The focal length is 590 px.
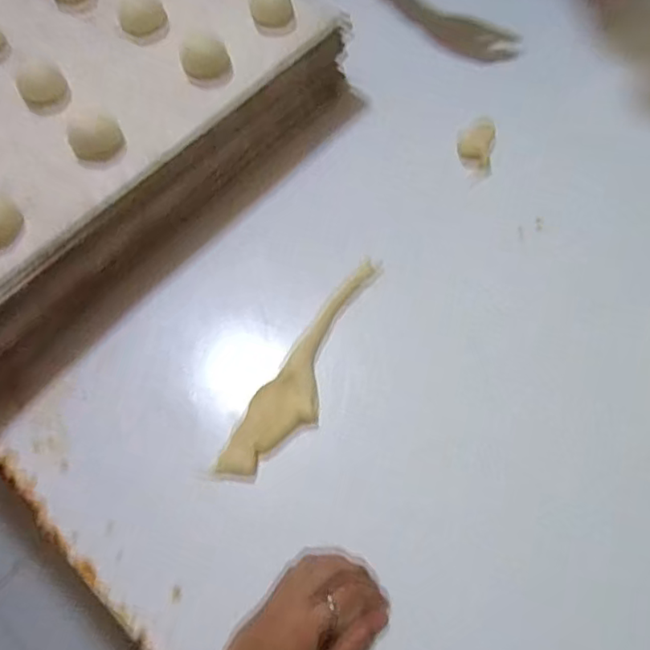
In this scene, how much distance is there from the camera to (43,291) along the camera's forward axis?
562 mm

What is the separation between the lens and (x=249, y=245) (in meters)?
0.693

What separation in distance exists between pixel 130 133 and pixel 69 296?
17.5cm

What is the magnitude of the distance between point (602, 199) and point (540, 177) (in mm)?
91

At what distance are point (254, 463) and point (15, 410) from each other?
0.807 ft

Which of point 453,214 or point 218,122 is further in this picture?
point 453,214

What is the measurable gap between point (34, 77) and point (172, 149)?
0.178m

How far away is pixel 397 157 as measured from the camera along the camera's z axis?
28.78 inches

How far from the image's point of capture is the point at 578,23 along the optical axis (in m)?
0.821

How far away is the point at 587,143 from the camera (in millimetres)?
754

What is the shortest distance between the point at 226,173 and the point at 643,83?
0.571 metres

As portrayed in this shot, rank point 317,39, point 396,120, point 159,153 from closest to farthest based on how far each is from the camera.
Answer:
point 159,153, point 317,39, point 396,120

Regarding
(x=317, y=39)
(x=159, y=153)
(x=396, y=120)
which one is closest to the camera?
(x=159, y=153)

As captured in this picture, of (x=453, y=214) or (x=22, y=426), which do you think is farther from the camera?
(x=453, y=214)

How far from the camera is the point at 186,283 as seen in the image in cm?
66.0

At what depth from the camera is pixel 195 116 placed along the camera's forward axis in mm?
613

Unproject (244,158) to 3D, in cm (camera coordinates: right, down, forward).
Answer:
(-9.5, -19.8, 69.5)

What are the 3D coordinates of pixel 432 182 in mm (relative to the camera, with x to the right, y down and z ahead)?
(131, -174, 716)

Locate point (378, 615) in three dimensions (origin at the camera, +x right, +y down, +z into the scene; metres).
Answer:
(0.045, 0.239, 0.502)

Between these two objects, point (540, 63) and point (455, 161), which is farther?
point (540, 63)

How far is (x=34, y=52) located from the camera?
0.646 metres

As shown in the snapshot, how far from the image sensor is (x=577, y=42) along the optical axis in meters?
0.811

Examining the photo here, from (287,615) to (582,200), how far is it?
591mm
